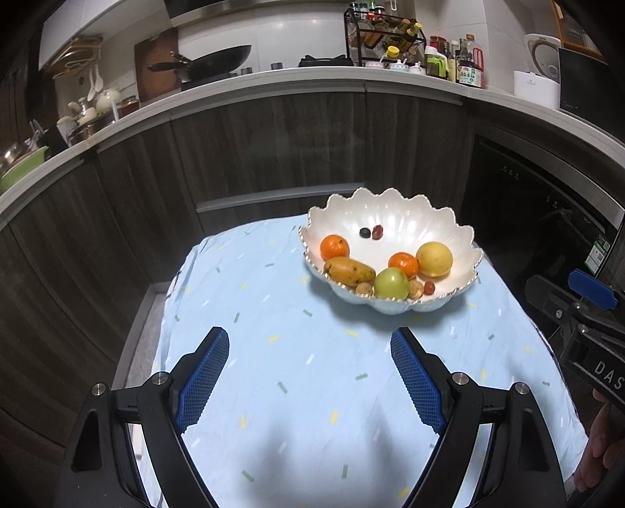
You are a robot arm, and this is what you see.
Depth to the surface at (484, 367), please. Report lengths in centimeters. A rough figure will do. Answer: 22 cm
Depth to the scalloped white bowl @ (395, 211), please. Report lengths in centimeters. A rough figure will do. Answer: 44 cm
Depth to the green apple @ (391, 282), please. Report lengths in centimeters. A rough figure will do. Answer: 29 cm
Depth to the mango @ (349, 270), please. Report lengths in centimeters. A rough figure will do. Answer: 31 cm
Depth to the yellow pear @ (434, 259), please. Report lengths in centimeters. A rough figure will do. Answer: 31 cm
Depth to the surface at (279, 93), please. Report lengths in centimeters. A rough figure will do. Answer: 54 cm
